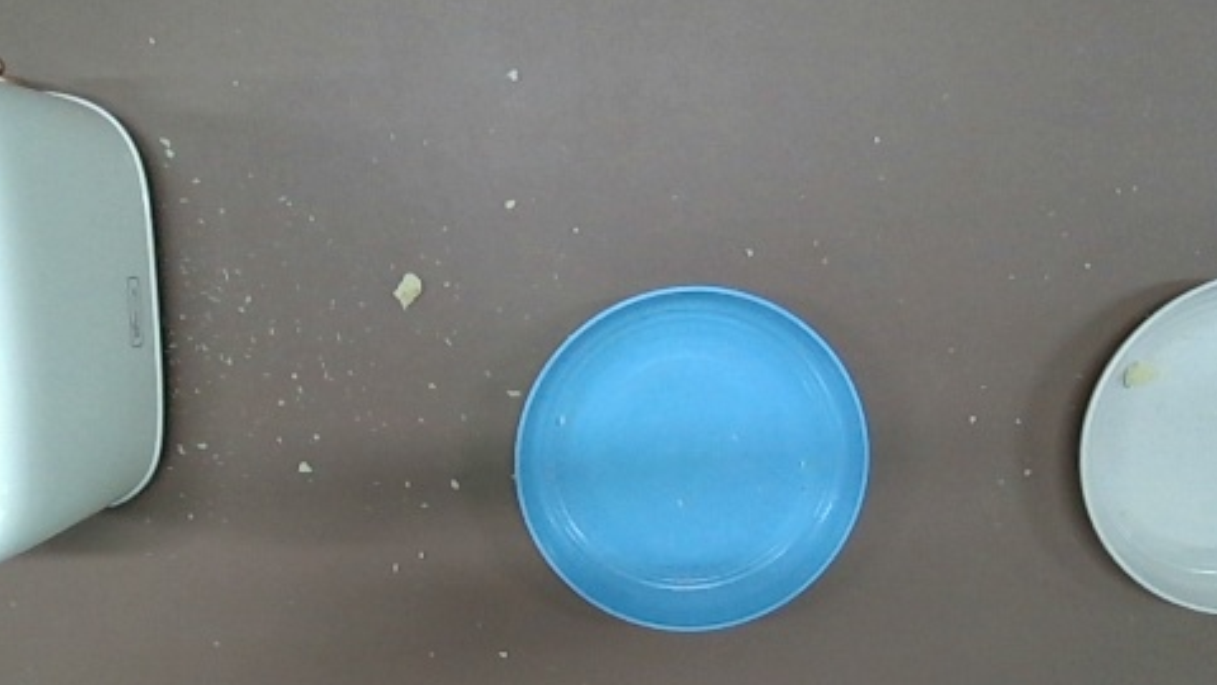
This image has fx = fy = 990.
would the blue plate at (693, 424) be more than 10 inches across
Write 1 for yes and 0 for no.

0

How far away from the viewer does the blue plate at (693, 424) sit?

around 0.568 metres

